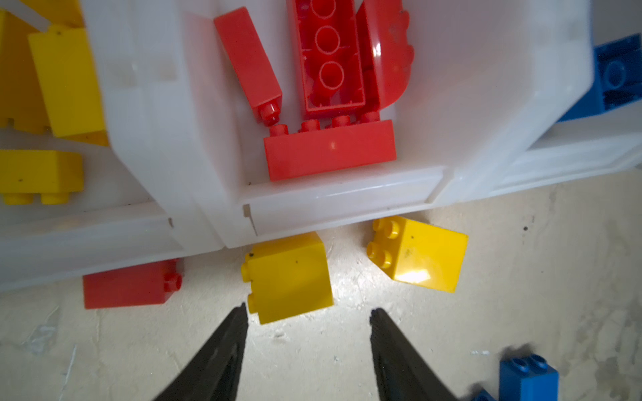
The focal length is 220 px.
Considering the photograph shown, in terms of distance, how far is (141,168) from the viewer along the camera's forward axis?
61 millimetres

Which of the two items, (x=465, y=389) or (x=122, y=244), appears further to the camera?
(x=465, y=389)

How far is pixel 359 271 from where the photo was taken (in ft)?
0.480

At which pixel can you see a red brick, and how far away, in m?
(129, 288), 0.114 m

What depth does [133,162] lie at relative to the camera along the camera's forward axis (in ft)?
0.192

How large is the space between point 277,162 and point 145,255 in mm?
65

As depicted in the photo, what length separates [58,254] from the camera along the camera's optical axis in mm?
84

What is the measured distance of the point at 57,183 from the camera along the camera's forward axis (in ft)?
0.347

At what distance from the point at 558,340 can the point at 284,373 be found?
208 mm

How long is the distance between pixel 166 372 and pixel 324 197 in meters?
0.140

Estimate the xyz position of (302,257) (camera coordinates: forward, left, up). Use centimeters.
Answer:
(10.9, 0.5, -2.8)

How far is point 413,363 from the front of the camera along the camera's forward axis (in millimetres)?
65

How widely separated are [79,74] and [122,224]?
0.061m

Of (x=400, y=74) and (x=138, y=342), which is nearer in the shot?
(x=400, y=74)

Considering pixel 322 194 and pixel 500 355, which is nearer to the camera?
pixel 322 194

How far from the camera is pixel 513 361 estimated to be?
16.3 centimetres

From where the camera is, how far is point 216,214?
8.2 centimetres

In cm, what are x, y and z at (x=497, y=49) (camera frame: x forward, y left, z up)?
(7.5, -6.2, 4.6)
